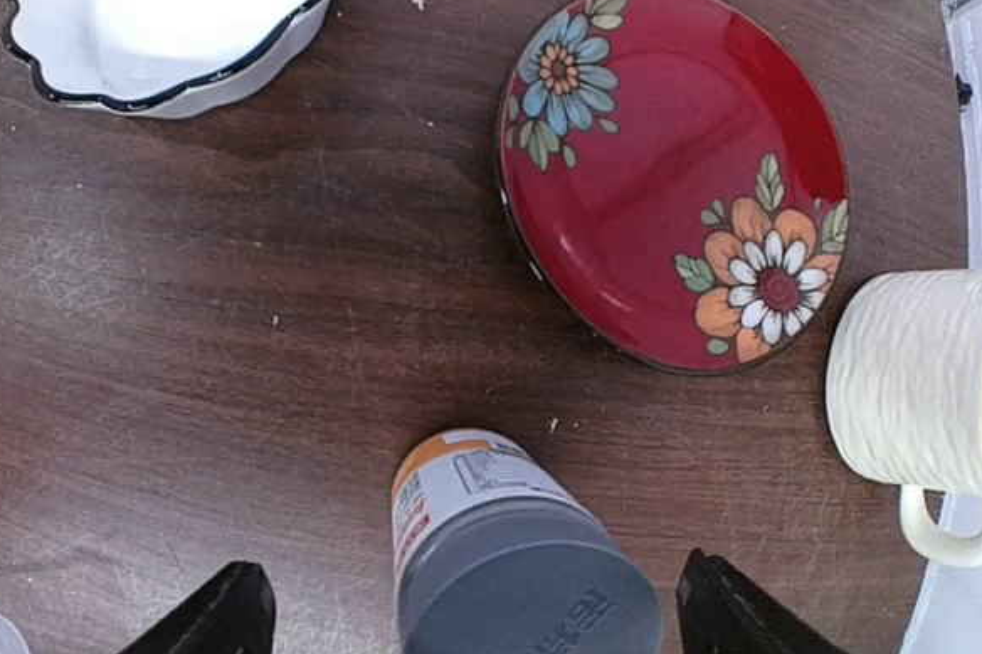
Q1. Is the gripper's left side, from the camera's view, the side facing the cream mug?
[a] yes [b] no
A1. [b] no

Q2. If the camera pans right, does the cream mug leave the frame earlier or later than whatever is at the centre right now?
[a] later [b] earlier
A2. [a] later

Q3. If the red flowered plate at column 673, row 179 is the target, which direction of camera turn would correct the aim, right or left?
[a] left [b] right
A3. [b] right

